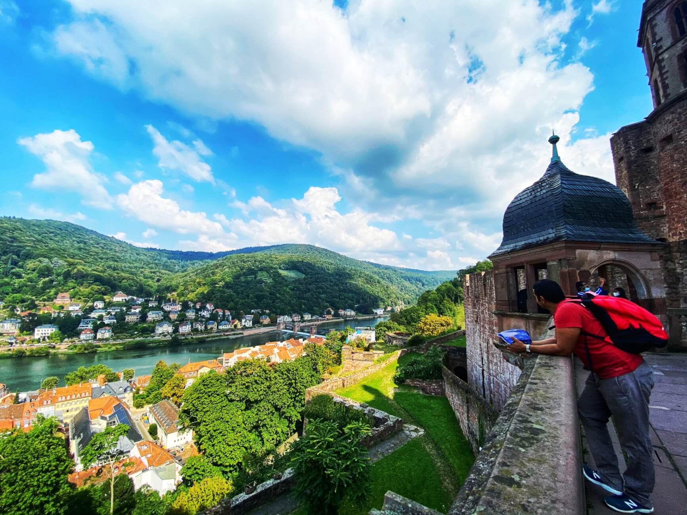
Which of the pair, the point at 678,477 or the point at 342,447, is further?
the point at 342,447

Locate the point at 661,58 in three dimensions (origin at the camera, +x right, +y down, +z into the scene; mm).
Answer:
(11119, -6975, 10461)

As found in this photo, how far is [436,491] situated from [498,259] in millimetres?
6392

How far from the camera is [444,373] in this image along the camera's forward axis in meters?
14.1

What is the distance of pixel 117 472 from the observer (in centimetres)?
2069

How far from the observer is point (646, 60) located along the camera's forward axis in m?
11.8

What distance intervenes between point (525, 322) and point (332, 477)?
5.60 meters

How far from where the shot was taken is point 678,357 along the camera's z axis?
6004mm

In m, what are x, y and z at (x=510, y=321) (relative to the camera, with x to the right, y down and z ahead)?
(4.39, 1.67, 7.84)

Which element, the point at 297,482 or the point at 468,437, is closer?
the point at 297,482

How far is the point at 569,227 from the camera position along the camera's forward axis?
6.58 metres

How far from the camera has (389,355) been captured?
22.8m

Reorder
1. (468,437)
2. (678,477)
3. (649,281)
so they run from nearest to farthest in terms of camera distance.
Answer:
(678,477), (649,281), (468,437)

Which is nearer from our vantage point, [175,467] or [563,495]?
[563,495]

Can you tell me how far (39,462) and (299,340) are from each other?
6109 centimetres

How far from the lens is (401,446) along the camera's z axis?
10305 millimetres

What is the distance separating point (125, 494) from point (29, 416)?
2569 centimetres

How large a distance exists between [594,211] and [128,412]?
157 feet

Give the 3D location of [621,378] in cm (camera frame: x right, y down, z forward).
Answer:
(191, 83, 205)

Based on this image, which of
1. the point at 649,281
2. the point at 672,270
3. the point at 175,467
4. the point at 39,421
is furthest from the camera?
the point at 175,467

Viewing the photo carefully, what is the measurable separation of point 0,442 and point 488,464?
23380 millimetres

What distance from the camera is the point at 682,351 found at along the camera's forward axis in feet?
21.1

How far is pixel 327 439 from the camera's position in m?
6.42
